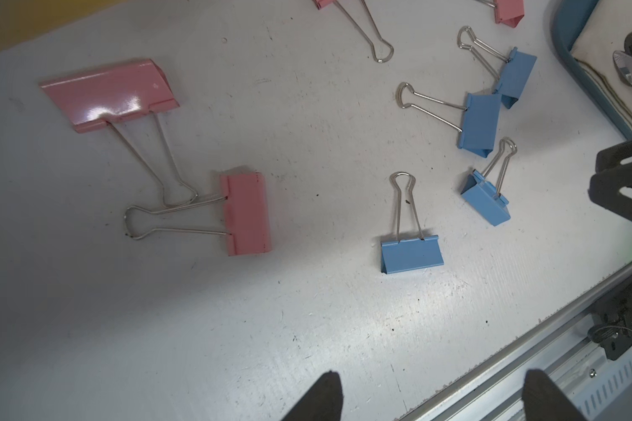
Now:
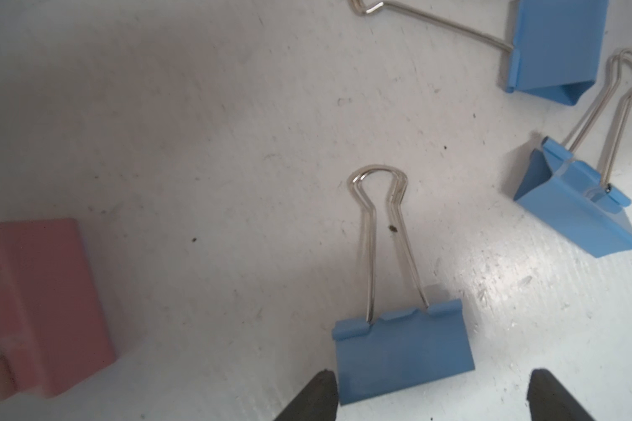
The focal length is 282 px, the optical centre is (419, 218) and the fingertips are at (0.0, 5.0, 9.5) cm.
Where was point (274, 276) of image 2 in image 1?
[352, 217]
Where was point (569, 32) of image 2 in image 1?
[484, 128]
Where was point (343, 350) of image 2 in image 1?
[385, 251]
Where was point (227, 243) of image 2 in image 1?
[332, 199]
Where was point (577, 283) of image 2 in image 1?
[486, 238]
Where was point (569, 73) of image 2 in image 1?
[484, 144]
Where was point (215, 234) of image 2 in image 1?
[327, 193]
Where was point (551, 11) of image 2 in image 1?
[477, 119]
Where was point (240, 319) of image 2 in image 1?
[333, 236]
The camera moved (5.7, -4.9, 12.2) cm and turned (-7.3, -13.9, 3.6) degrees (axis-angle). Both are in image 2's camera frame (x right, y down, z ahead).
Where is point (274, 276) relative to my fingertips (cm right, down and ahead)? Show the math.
Same point in image 1: (352, 217)
Lens distortion: small
With the camera's turn undone = (352, 217) rotated by (7.3, 13.9, -3.6) degrees = (420, 183)
Parallax in x = 420 − 274 = 146 px
Pixels from centre = 420 − 419 = 1 px
Depth = (focal length × move right − pixels from centre × move ahead) / parallax = (282 × 5.7 − 1 × 12.2) / 146 = (1607.4 − 12.2) / 146 = 1595.2 / 146 = 10.9 cm
Right of the camera = (x − centre x) × depth / focal length = (274 − 419) × 10.9 / 282 = -5.6 cm
Down from the camera = (y − centre y) × depth / focal length = (276 − 218) × 10.9 / 282 = 2.2 cm
From the fingertips = (right, down, depth) − fingertips = (-5.6, 2.2, 10.9) − (0.0, 5.0, 9.5) = (-5.6, -2.8, 1.4) cm
Is that point where the fingertips would close? no
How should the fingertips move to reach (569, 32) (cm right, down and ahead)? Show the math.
Same point in image 1: (484, 128)
Lens distortion: small, but non-square pixels can throw off triangulation
Depth ≈ 10.8 cm
Right of the camera ≈ 5.7 cm
Down from the camera ≈ -6.7 cm
From the fingertips = (right, down, depth) − fingertips = (5.7, -6.7, 10.8) − (0.0, 5.0, 9.5) = (5.7, -11.7, 1.3) cm
Is that point where the fingertips would close? no
